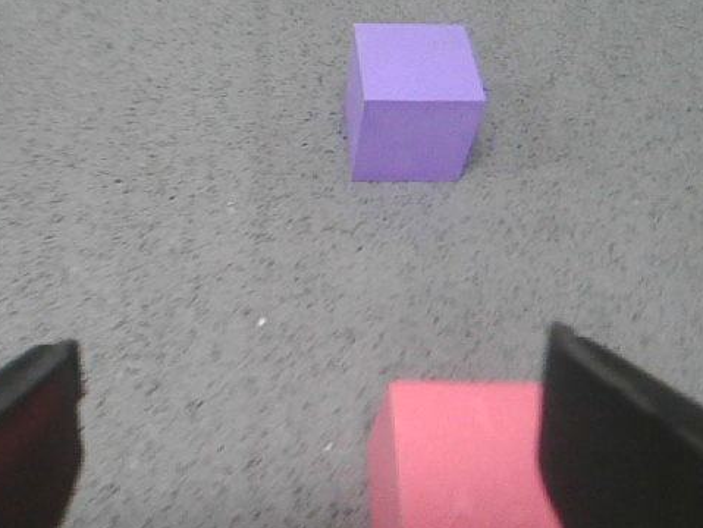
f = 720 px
Comparing the surface at (78, 452) and the surface at (411, 329), the smaller distance from the camera belongs to the surface at (78, 452).
Measured point to point, the surface at (143, 115) and the surface at (169, 135) are 0.023 metres apart.
The surface at (169, 135) is more remote from the camera than the surface at (147, 288) by 0.058 metres.
